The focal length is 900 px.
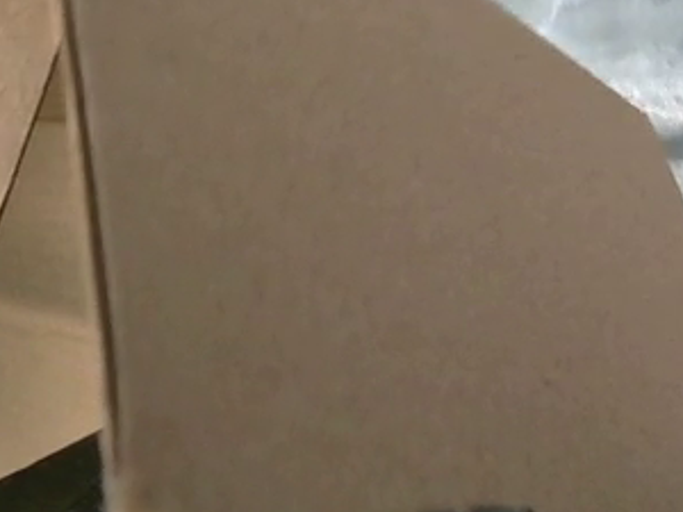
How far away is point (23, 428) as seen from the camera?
9.06 inches

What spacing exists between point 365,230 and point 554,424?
0.086ft

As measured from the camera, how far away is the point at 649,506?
0.081 metres

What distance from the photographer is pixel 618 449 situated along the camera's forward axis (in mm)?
87

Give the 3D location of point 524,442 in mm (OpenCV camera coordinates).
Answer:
(16, 16, 77)

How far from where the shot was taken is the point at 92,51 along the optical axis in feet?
0.198

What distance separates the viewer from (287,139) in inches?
2.78

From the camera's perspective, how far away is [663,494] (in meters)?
0.084

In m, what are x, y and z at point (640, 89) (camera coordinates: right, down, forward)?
(0.050, -0.028, 0.147)

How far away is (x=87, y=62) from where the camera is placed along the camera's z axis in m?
0.060

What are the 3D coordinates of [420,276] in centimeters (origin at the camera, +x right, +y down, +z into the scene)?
(0.7, 0.2, 7.6)

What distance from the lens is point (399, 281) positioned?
0.074m

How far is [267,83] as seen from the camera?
7.1cm
